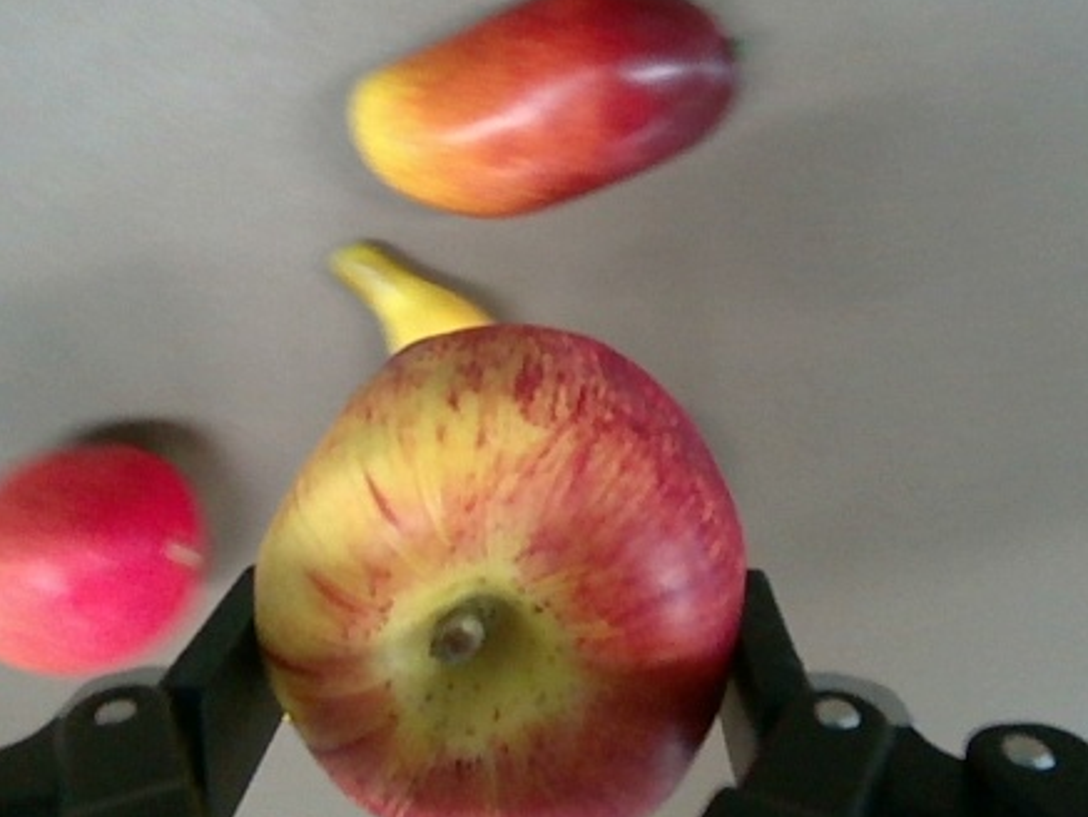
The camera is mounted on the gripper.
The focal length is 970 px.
Input: A list sorted from nearest to farthest from the camera puts the apple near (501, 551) before the pink-red round fruit near (75, 556). Is that order correct or wrong?
Output: correct
Input: If you tore the picture into two strips with a vertical tear separating the apple from the pink-red round fruit near (75, 556), which strip would the apple be on, the right or left strip?
Output: right
Input: If the aim is to nudge the pink-red round fruit near (75, 556) so it ends up further from the apple, should the gripper contact the pink-red round fruit near (75, 556) on its right or left side from the camera's perspective?
Output: right
